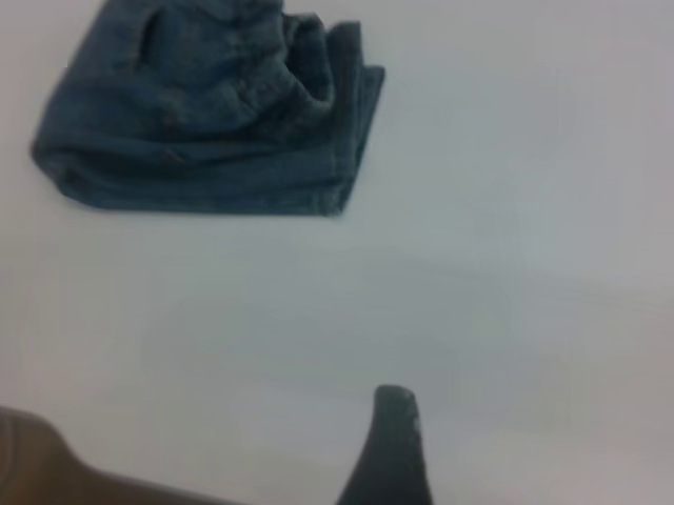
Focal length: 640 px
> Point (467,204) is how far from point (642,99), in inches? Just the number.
8.3
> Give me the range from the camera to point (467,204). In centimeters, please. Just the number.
53.8
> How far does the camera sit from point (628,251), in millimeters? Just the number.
508
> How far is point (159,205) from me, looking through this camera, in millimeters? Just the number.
540
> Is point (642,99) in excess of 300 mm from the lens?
yes
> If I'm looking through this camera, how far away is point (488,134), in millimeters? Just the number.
581
